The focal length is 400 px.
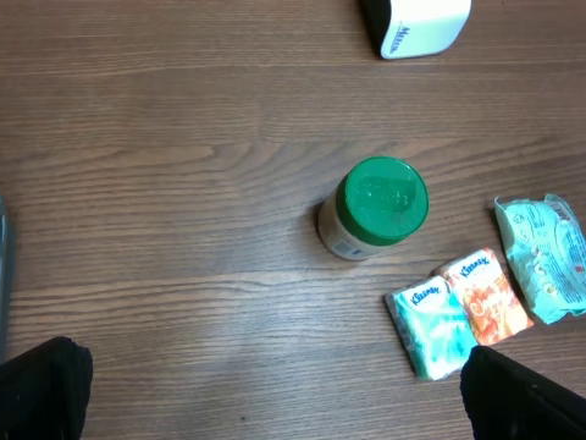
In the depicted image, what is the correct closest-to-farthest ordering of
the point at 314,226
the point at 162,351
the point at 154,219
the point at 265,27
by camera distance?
the point at 162,351 → the point at 154,219 → the point at 314,226 → the point at 265,27

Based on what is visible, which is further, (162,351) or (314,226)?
(314,226)

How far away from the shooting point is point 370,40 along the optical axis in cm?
44.1

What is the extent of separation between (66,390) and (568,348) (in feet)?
1.417

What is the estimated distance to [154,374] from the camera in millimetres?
309

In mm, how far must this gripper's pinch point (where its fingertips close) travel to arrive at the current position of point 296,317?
252

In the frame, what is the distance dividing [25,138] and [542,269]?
48.2cm

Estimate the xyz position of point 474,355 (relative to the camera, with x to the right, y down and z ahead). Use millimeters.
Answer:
(43, 32, 95)

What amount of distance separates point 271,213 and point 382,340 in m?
0.149

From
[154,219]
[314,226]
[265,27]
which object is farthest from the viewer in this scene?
[265,27]

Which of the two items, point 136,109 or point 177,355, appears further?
point 136,109

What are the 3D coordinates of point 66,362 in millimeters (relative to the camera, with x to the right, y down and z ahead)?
(-50, 32, 85)

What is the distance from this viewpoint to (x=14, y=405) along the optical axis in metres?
0.069

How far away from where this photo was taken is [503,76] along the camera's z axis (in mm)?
460

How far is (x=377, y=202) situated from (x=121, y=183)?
0.223 m

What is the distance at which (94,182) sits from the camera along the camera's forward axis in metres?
0.344

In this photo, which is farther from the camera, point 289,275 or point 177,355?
point 289,275

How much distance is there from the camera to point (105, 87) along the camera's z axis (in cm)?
37.2

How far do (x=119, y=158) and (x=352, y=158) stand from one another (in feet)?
0.724

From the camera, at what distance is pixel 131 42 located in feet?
1.282

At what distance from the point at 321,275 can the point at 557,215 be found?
23.4cm

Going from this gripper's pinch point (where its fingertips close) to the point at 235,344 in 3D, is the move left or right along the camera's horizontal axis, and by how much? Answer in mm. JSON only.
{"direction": "left", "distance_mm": 43}

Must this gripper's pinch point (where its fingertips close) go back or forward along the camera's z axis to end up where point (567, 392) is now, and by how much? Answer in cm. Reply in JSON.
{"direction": "back", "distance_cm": 2.3}

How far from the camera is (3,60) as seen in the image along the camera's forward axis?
1.186ft

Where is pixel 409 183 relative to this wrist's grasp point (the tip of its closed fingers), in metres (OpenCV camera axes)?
(0.092, -0.061, 0.206)

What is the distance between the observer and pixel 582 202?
1.406ft

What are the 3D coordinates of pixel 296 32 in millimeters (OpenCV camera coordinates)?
(3, -202, 428)
